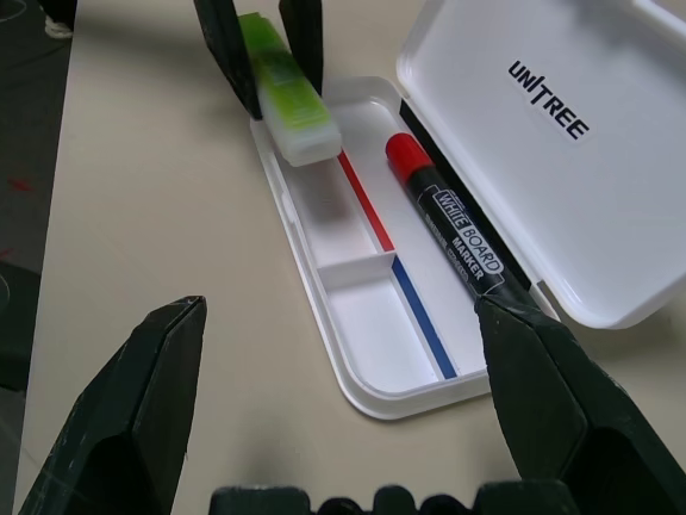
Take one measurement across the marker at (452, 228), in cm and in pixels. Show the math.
Physical span ~ 1.7 cm
Edge pixels: (437, 240), (469, 217)
Span in the image = sqrt((469 - 437)**2 + (240 - 217)**2) = 39 px
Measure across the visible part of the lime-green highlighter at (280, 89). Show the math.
Physical span ~ 2.3 cm
Edge pixels: (258, 101), (305, 77)
Span in the image = sqrt((305 - 258)**2 + (101 - 77)**2) = 53 px
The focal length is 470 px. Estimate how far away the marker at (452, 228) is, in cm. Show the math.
Distance from the camera = focal length * physical span / span in the image = 470 * 1.7 / 39 = 20.5 cm
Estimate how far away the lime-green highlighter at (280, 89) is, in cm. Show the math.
Distance from the camera = focal length * physical span / span in the image = 470 * 2.3 / 53 = 20.4 cm
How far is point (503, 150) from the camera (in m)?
0.214
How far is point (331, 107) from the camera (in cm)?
27.8
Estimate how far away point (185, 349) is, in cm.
10.5
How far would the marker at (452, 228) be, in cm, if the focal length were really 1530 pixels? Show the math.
Distance from the camera = focal length * physical span / span in the image = 1530 * 1.7 / 39 = 66.7 cm
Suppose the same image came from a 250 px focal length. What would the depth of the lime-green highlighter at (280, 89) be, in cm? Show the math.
Distance from the camera = focal length * physical span / span in the image = 250 * 2.3 / 53 = 10.8 cm
